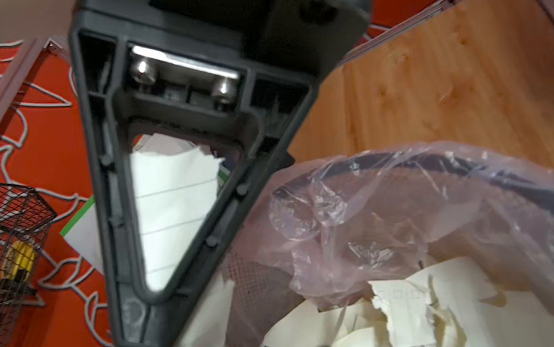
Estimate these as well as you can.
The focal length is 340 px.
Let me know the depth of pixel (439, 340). Roughly 8.4 in
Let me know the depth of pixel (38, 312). Roughly 20.5 in
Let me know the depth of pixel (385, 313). Roughly 9.1 in
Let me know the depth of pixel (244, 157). Roughly 3.6 in
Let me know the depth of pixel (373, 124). Roughly 21.7 in
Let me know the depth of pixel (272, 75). Roughly 3.4 in
